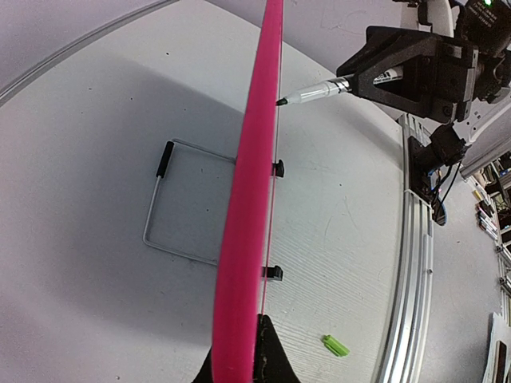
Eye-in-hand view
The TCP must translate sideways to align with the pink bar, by 2 mm to the left.
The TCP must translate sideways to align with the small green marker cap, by 121 mm to the right.
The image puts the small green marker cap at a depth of 304 mm.
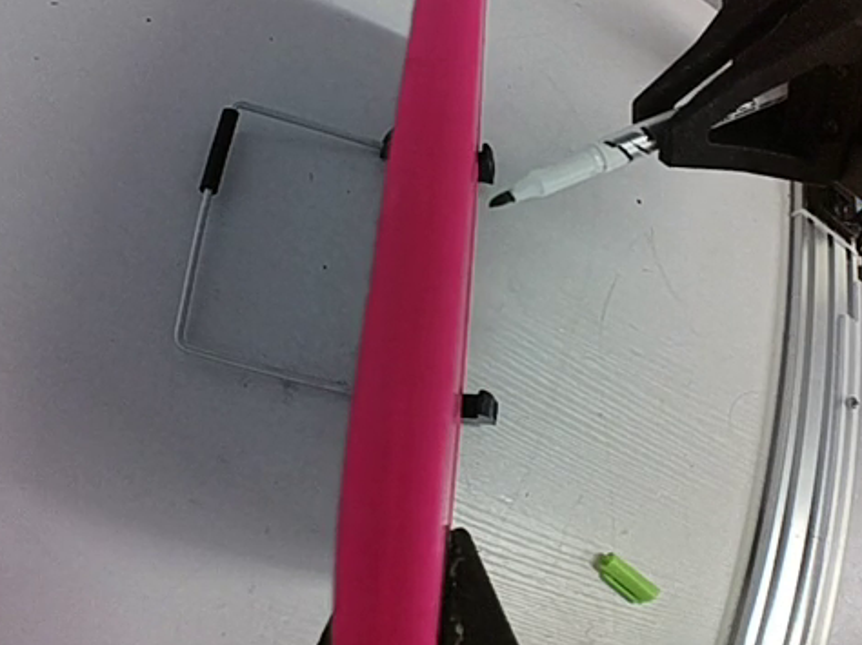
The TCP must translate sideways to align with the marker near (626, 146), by 59 mm to the right.
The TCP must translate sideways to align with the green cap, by 108 mm to the right.
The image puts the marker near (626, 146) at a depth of 174 mm.
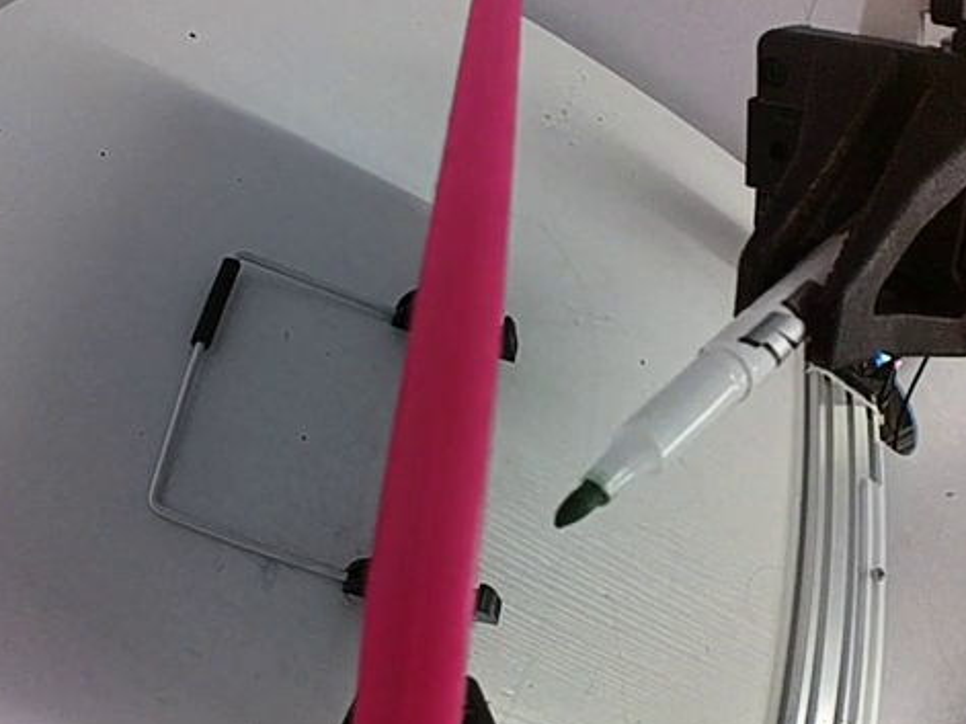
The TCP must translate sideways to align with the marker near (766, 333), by 50 mm to the right.
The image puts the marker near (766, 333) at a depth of 94 mm.
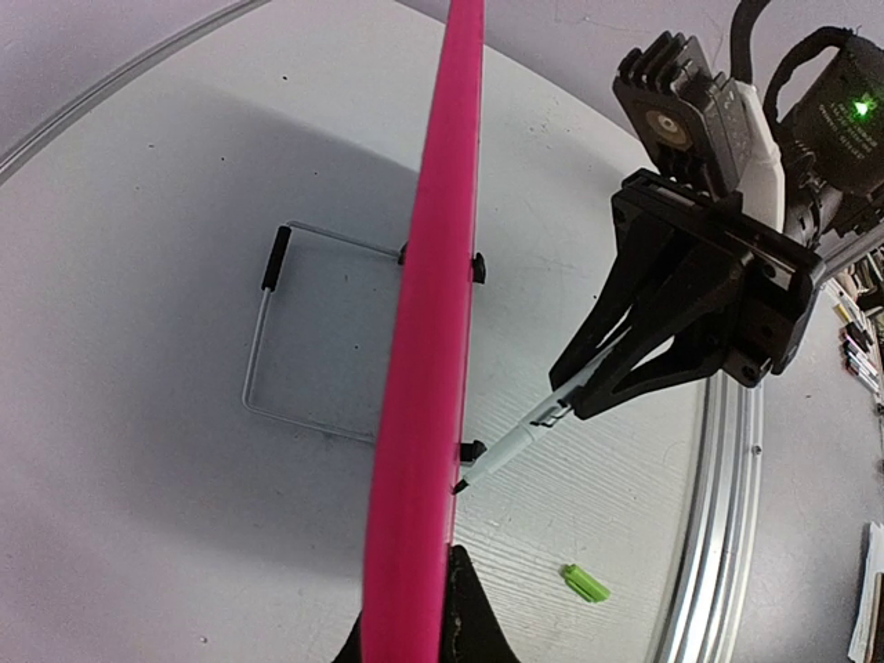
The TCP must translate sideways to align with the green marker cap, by 124 mm to the right.
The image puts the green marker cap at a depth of 302 mm.
